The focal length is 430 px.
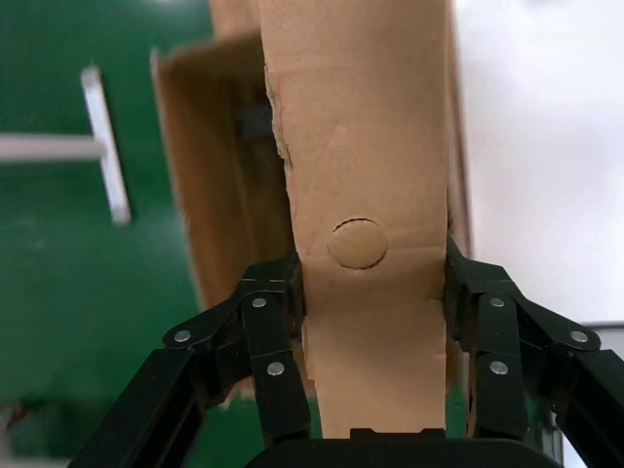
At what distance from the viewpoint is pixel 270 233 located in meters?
0.681

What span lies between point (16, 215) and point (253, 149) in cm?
134.8

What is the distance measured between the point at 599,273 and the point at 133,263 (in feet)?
4.544

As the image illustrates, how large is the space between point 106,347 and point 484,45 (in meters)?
1.628

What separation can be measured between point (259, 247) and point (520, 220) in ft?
1.264

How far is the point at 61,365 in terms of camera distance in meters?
1.717

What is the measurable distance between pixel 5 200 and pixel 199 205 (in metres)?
1.432

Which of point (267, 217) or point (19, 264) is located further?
point (19, 264)

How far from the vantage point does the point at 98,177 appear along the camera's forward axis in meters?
1.445

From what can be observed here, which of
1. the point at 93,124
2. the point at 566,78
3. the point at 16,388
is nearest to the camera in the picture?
the point at 566,78

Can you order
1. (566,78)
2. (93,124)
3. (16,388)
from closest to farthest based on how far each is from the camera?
(566,78) → (93,124) → (16,388)

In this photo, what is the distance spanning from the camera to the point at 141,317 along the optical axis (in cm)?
155.3

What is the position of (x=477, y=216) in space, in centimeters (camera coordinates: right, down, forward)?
(23.1, -2.4, 57.8)

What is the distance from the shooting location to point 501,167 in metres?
0.549

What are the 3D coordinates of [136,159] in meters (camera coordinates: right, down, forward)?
(-0.540, -0.231, 1.354)

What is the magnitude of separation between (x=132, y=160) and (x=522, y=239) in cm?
118.3

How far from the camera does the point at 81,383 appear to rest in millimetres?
1718

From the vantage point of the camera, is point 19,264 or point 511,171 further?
point 19,264

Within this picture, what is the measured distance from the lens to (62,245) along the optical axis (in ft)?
5.118

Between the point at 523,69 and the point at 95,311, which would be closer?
the point at 523,69

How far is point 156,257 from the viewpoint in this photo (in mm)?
1471

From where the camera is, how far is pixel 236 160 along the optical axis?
24.62 inches

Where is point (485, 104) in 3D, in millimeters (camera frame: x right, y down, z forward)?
(223, -166, 532)
